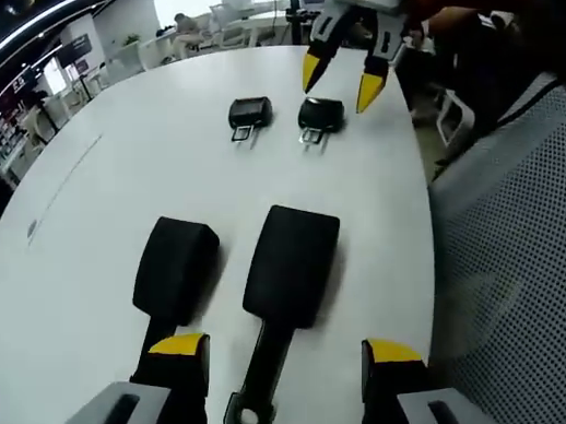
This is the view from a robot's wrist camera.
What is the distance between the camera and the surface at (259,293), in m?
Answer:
~0.133 m
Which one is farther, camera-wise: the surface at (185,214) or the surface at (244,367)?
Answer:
the surface at (185,214)
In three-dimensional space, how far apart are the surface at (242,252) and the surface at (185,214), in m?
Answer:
~0.071 m
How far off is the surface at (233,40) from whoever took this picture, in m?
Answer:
~1.910 m
